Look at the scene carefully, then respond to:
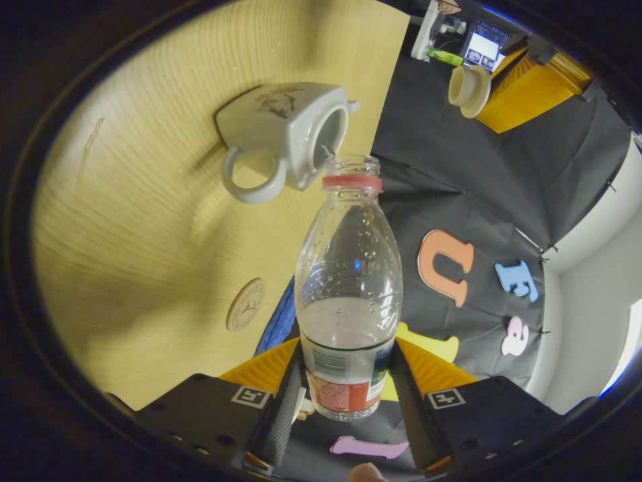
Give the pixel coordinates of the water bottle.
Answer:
(348,294)

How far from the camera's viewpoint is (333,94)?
71 millimetres

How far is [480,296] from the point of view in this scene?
764 mm

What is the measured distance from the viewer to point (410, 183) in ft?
3.31

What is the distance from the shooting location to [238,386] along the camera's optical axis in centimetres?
6.6

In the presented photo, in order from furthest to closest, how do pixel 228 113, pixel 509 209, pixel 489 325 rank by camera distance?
pixel 509 209, pixel 489 325, pixel 228 113

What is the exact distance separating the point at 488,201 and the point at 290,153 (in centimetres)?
136.4

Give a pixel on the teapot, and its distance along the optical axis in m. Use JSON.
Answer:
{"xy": [285, 130], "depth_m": 0.067}

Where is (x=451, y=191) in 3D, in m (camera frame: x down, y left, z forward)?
(-0.332, -0.729, 1.030)

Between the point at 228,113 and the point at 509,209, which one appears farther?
the point at 509,209

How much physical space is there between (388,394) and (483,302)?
2.112ft

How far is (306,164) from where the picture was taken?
0.292 feet

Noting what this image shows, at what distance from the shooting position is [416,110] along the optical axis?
763 millimetres

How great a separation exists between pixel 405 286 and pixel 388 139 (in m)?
0.82

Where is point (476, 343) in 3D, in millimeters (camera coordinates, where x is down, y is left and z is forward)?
(509, -653, 642)

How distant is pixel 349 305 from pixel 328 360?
1.57 inches

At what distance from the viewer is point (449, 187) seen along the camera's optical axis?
1029 millimetres

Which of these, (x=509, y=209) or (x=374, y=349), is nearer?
(x=374, y=349)

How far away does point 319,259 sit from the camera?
100 millimetres
